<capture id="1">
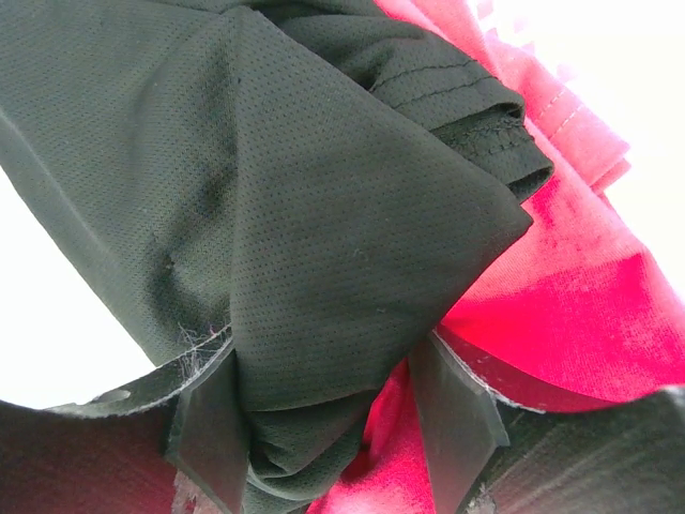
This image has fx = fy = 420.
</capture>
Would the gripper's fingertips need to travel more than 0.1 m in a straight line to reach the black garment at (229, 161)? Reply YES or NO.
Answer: NO
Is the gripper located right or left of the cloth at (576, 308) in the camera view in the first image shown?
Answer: left
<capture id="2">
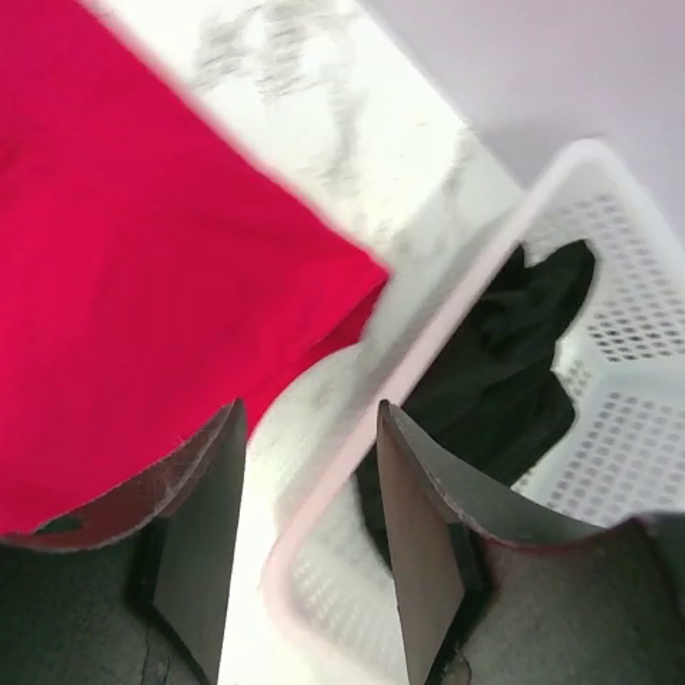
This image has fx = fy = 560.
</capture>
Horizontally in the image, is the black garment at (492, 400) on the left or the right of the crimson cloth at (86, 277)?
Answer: right
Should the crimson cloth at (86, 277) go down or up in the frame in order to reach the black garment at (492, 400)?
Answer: down
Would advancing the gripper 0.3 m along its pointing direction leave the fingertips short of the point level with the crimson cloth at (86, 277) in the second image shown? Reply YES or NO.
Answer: NO
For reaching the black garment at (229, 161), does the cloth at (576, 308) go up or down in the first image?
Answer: up
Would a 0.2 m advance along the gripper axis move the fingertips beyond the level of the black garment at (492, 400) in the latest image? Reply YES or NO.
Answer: YES
